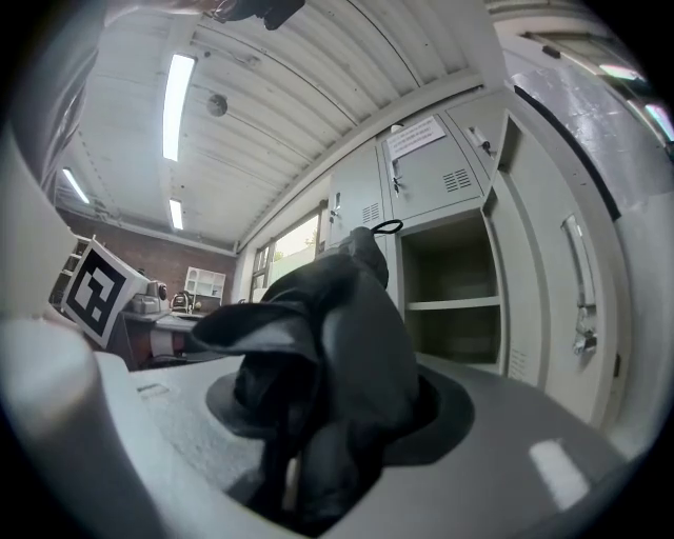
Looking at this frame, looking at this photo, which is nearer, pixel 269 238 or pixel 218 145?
pixel 218 145

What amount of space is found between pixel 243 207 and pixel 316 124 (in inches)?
80.68

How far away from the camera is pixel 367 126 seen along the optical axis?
125.2 cm

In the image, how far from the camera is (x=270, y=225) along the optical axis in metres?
2.83

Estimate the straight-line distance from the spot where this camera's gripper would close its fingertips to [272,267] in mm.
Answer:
3201

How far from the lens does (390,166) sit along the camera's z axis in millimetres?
523

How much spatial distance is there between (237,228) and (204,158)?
199.0 cm

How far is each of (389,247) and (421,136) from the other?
0.45 meters

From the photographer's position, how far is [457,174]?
0.35 m

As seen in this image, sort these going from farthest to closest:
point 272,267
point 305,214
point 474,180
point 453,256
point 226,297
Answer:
1. point 226,297
2. point 272,267
3. point 305,214
4. point 453,256
5. point 474,180

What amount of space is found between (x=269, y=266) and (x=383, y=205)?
308.5cm

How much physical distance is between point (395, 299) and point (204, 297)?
461.0cm

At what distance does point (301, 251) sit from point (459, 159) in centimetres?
221.5

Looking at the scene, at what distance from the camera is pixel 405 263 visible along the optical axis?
1.554 feet

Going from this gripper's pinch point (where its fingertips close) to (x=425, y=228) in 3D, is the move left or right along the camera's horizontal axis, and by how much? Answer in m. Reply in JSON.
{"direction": "right", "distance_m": 0.258}

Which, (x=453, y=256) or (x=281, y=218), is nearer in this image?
(x=453, y=256)

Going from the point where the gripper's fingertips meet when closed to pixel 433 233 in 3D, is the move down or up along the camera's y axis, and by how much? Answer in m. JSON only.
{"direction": "up", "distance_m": 0.159}

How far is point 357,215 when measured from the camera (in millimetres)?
593

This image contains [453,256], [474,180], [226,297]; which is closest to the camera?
[474,180]

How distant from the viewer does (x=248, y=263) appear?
361.6cm

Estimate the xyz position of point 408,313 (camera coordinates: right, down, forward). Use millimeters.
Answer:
(204, 134, 434)

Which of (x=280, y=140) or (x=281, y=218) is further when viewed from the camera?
(x=281, y=218)

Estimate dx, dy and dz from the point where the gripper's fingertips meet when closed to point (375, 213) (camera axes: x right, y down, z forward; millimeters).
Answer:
(137, -244, 426)

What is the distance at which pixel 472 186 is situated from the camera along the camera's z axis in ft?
1.03

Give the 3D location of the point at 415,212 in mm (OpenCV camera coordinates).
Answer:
(226, -163, 426)

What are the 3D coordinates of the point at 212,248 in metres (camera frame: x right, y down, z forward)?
(-3.310, -0.489, 3.531)

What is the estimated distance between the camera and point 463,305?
0.33m
